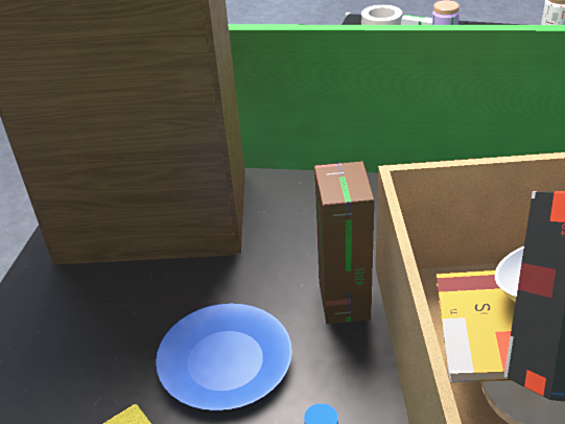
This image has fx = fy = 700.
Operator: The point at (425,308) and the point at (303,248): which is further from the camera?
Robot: The point at (303,248).
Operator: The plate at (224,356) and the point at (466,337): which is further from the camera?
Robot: The plate at (224,356).
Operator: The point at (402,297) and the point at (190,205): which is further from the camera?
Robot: The point at (190,205).
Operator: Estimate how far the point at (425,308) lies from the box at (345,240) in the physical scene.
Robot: 6.3 inches.
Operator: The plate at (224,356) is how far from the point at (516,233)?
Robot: 16.3 inches.
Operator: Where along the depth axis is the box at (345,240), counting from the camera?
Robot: 31.5 inches.
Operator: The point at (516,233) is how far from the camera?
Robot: 36.1 inches.
